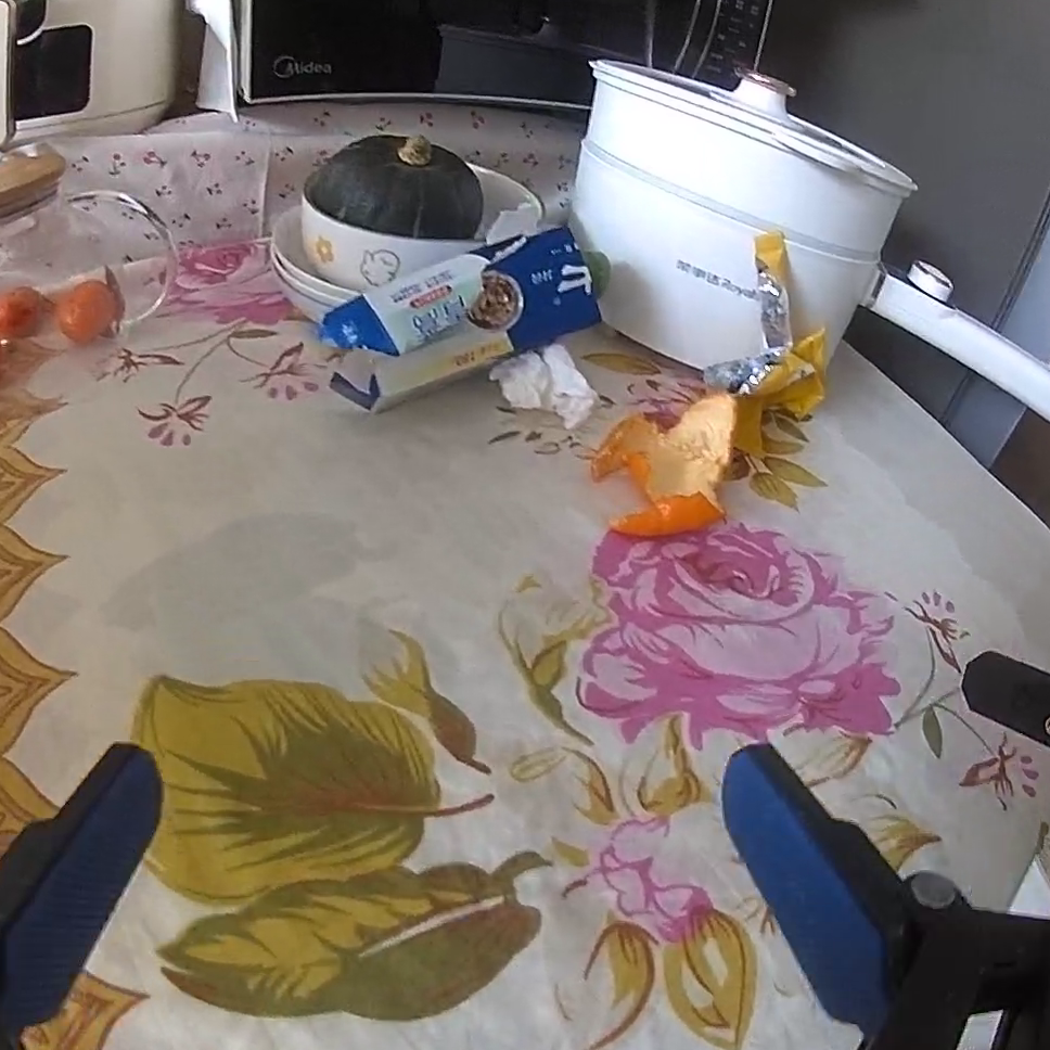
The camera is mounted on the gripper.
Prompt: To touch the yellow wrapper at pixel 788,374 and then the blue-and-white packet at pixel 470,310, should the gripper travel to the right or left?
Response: Left.

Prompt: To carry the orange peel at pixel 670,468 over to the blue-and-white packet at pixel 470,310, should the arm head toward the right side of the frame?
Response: No.

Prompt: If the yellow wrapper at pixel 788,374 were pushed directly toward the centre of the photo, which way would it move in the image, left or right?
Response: Left.

